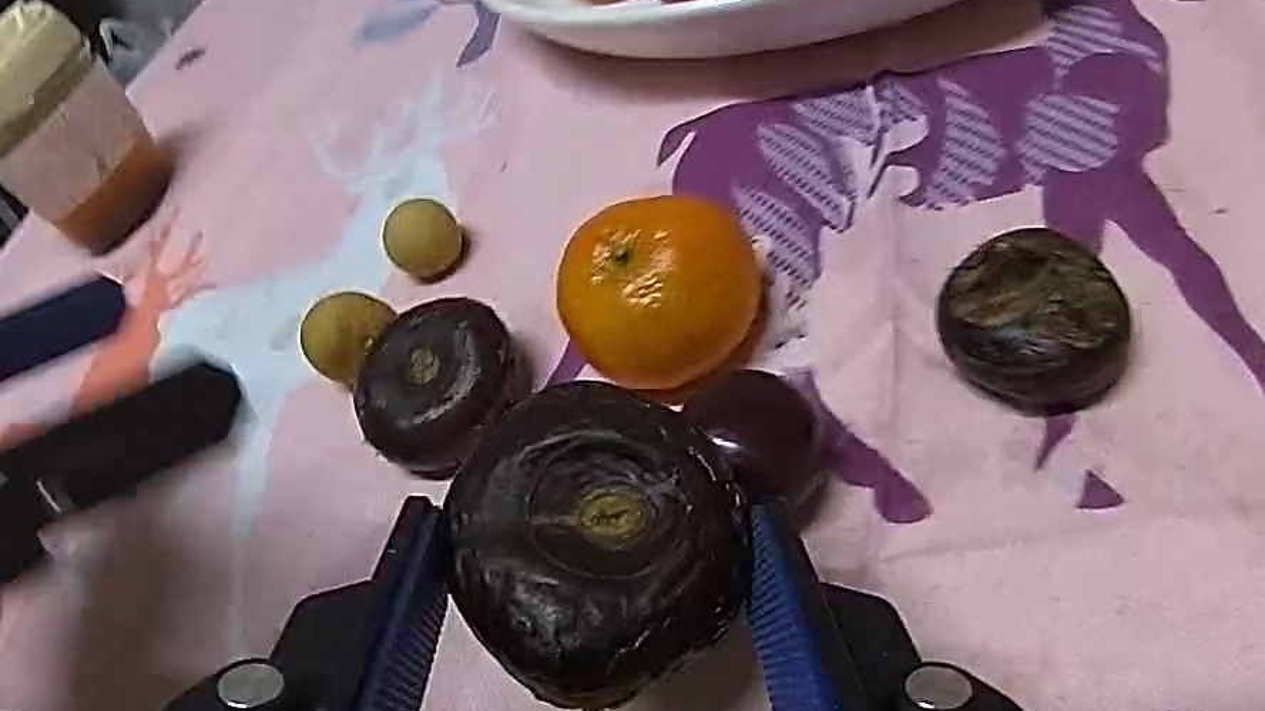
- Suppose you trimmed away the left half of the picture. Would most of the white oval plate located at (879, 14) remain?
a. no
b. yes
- b
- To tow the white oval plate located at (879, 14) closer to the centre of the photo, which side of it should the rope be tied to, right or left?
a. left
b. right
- a
